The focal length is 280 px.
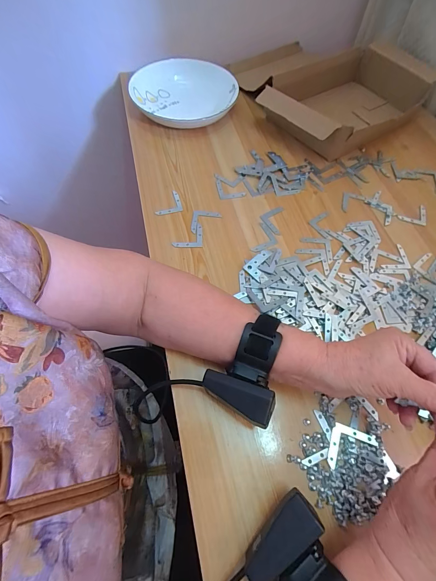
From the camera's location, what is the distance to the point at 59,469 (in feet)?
0.573

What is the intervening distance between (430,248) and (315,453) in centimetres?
34.3

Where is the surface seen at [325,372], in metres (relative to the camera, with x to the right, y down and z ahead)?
(0.093, 0.071, 0.239)

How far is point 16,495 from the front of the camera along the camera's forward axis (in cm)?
15.0

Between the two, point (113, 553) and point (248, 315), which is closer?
point (113, 553)

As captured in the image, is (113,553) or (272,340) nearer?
(113,553)

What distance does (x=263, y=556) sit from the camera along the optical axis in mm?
219

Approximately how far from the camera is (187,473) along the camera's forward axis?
0.887 ft

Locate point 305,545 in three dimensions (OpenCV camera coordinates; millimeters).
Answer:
(68, 198, 214)

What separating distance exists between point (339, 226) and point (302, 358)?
0.263m

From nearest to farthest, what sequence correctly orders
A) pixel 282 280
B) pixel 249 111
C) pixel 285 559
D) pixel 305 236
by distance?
pixel 285 559 → pixel 282 280 → pixel 305 236 → pixel 249 111

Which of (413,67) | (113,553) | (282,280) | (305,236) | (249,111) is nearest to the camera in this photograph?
(113,553)

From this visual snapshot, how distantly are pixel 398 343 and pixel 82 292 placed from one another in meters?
0.267

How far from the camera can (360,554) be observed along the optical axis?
0.201 m

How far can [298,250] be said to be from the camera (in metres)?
0.398

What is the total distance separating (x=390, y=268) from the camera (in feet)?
1.280

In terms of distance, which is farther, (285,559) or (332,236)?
(332,236)

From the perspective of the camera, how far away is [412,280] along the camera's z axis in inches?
15.01

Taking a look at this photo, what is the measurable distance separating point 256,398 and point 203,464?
0.301 feet

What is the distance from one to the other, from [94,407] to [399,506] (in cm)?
23.3

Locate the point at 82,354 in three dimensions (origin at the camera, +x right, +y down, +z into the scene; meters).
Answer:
(-0.102, 0.049, 0.210)

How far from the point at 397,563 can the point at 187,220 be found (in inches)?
16.02

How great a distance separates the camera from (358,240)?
41.2 cm
